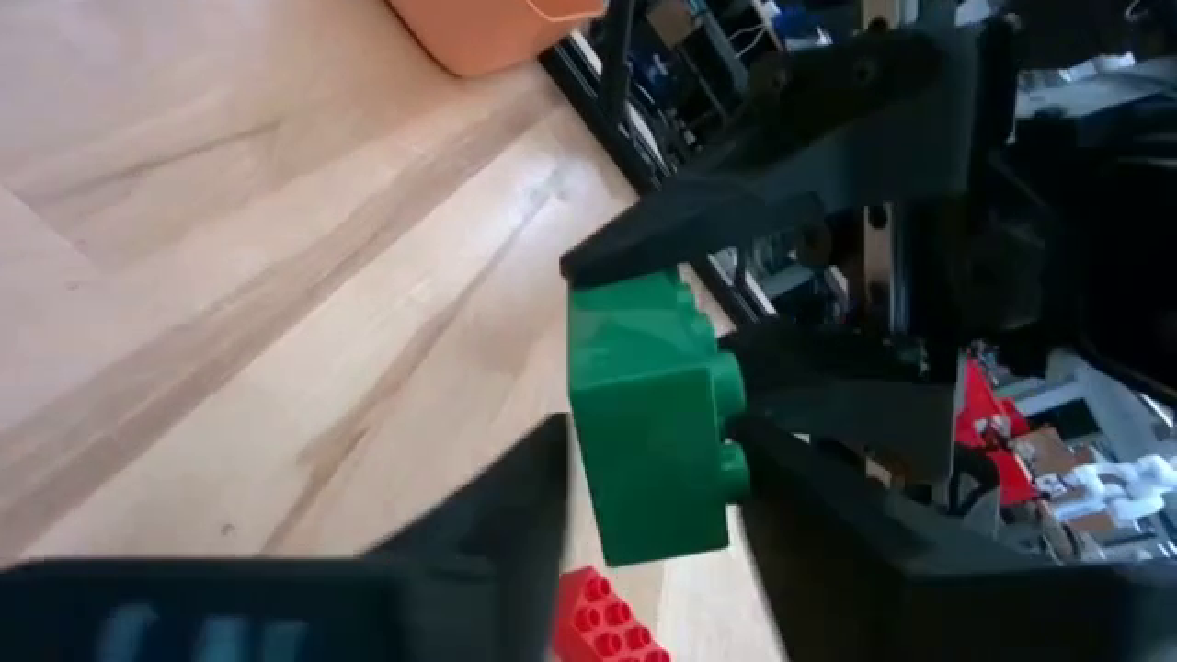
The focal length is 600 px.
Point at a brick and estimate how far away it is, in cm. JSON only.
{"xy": [644, 433], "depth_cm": 9.0}
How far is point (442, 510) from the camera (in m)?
0.069
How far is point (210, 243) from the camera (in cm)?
21.7
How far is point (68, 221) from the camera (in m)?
0.183
